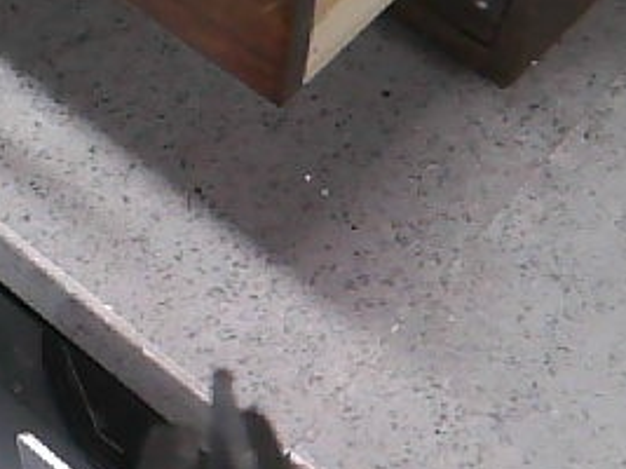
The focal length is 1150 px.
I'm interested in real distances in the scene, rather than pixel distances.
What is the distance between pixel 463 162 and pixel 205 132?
0.095 meters

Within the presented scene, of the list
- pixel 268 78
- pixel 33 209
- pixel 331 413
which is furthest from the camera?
pixel 33 209

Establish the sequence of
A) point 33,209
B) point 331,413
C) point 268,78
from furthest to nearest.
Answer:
point 33,209
point 331,413
point 268,78

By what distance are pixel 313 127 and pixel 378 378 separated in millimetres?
102

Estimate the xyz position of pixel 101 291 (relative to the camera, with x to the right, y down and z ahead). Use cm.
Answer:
(-7.0, 1.9, 38.1)

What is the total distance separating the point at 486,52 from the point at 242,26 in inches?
6.89

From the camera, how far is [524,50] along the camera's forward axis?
0.433m

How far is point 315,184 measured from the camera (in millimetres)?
415

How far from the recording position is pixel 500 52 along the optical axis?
436mm

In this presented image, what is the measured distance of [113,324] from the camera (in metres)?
0.378

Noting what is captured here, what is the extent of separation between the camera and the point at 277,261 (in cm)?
39.6

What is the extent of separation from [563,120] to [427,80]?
5.2cm

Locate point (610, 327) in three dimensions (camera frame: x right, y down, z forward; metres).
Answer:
(0.098, 0.031, 0.400)

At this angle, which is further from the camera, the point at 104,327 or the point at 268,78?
the point at 104,327

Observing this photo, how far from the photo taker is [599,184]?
0.432 metres

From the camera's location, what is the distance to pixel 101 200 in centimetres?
40.0

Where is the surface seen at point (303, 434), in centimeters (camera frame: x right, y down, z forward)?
(-0.3, 6.2, 36.4)

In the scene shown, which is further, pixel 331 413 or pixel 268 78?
pixel 331 413

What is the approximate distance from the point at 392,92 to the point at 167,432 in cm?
34.5

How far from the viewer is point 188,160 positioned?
0.414 metres

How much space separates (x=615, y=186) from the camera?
0.432 m

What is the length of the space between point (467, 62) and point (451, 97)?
0.058 ft
